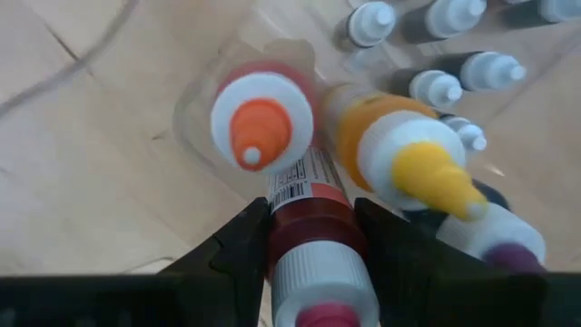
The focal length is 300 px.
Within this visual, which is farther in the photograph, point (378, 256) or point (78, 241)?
point (78, 241)

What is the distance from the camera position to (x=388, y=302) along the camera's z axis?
3.28 inches

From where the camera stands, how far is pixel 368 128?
0.090 metres

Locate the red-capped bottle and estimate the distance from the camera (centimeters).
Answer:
(313, 240), 7.9 centimeters

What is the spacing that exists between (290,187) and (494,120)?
14.6 centimetres

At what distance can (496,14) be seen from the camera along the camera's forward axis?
156mm

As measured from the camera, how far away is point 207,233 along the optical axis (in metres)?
0.195

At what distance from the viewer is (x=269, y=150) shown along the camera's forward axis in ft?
0.248

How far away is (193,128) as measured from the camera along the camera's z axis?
175 mm

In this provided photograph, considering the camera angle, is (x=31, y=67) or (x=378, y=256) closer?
(x=378, y=256)

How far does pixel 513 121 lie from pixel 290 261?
17.3 centimetres

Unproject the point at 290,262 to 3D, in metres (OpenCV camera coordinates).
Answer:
(0.000, 0.025, 0.074)

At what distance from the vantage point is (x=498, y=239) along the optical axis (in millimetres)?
85

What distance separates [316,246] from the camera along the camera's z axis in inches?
2.99

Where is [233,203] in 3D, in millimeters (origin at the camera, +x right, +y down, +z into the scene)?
(-36, 25, 189)

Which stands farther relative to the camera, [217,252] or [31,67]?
[31,67]

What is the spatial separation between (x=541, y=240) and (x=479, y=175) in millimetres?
108

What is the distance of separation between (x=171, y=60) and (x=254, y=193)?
0.091m
